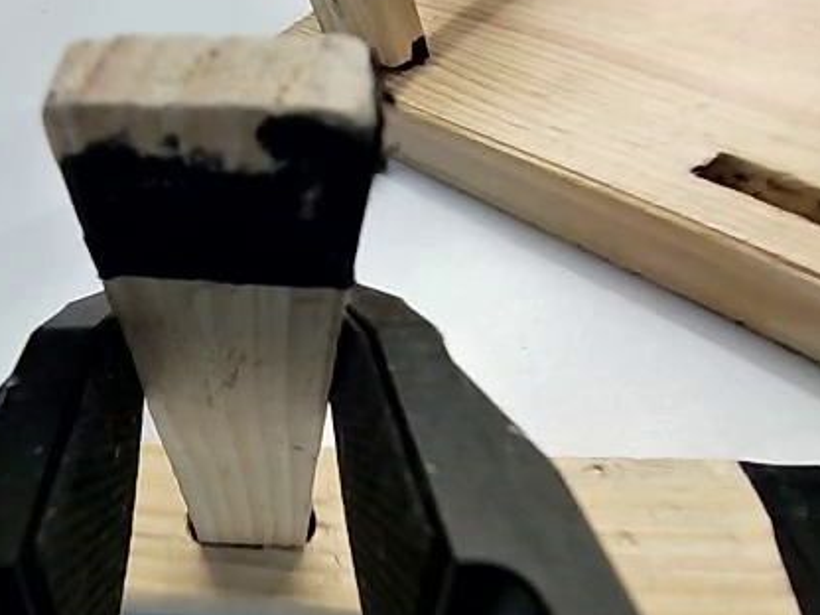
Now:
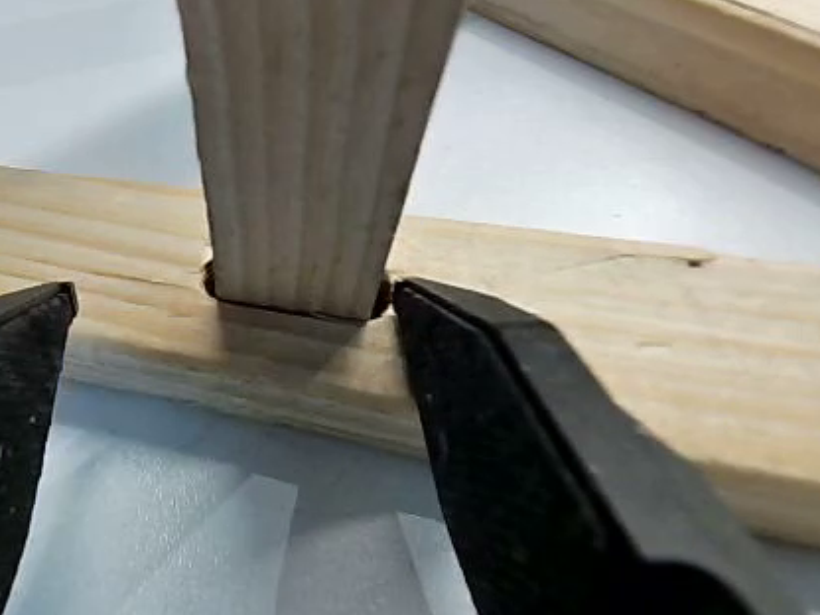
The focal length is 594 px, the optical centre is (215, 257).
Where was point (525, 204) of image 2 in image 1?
[460, 348]
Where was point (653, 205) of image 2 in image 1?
[550, 338]
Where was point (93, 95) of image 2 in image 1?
hidden
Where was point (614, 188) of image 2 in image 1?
[521, 326]
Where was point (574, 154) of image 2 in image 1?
[490, 298]
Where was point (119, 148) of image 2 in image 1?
hidden
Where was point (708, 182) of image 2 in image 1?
[588, 311]
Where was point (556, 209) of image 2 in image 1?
[482, 351]
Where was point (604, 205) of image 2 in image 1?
[515, 343]
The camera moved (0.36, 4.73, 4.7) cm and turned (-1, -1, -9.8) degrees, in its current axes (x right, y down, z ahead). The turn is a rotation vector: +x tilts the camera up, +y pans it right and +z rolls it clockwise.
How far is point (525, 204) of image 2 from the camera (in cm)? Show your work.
Match in image 1: (460, 348)
Lens distortion: small
Corrected for the turn = (460, 348) rotated by (1, 1, 9.8) degrees = (453, 379)
Disparity in y = 379 − 204 = 175 px
Pixels from centre = 379 − 257 = 122 px
Depth = (focal length × move down − pixels from centre × move ahead) ÷ disparity = (594 × 4.73 − 122 × 4.7) ÷ 175 = (2809.62 − 573.4) ÷ 175 = 2236.22 ÷ 175 = 12.8 cm
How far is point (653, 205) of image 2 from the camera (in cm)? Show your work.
Match in image 1: (550, 338)
Lens distortion: small
Corrected for the turn = (550, 338) rotated by (1, 1, 9.8) degrees = (545, 385)
Disparity in y = 385 − 205 = 180 px
Pixels from centre = 385 − 257 = 128 px
Depth = (focal length × move down − pixels from centre × move ahead) ÷ disparity = (594 × 4.73 − 128 × 4.7) ÷ 180 = (2809.62 − 601.6) ÷ 180 = 2208.02 ÷ 180 = 12.3 cm
